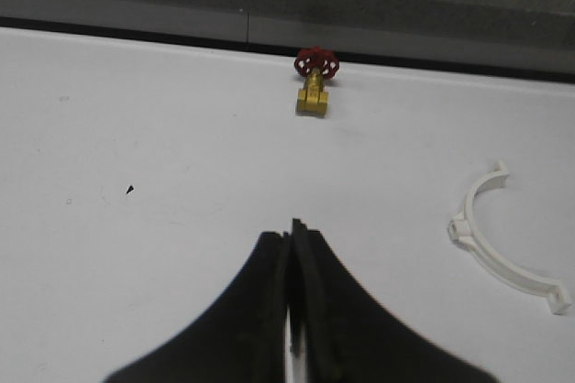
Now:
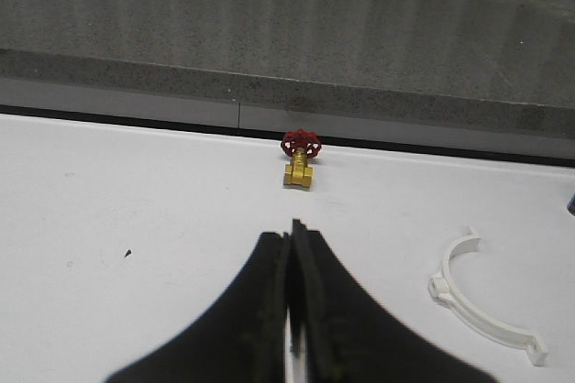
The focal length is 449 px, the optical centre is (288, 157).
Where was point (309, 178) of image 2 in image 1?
[324, 104]
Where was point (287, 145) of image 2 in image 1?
[301, 64]
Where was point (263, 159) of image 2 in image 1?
[274, 80]
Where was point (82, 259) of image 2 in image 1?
[82, 196]
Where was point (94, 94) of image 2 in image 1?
[85, 3]
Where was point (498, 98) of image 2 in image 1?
[548, 8]
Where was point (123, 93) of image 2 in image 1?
[116, 2]
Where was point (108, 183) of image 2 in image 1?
[106, 108]
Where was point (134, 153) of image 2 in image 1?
[133, 72]
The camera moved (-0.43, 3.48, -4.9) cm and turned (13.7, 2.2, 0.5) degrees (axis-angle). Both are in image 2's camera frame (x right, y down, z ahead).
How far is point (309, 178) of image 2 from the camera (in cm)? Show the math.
Same point in image 1: (324, 104)
Lens distortion: small
With the camera's turn undone = (324, 104) rotated by (-13.7, -2.2, -0.5) degrees = (307, 212)
Parallax in y = 212 - 178 = 34 px
Pixels from centre = 212 - 157 = 55 px
Depth = (focal length * move down - pixels from centre * move ahead) / parallax = (449 * 3.48 - 55 * (-4.9)) / 34 = (1562.52 - (-269.5)) / 34 = 1832.02 / 34 = 53.9 cm
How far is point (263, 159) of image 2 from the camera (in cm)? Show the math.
Same point in image 1: (274, 80)
Lens distortion: small
With the camera's turn undone = (274, 80) rotated by (-13.7, -2.2, -0.5) degrees = (257, 188)
Parallax in y = 188 - 159 = 29 px
Pixels from centre = 188 - 157 = 31 px
Depth = (focal length * move down - pixels from centre * move ahead) / parallax = (449 * 3.48 - 31 * (-4.9)) / 29 = (1562.52 - (-151.9)) / 29 = 1714.42 / 29 = 59.1 cm
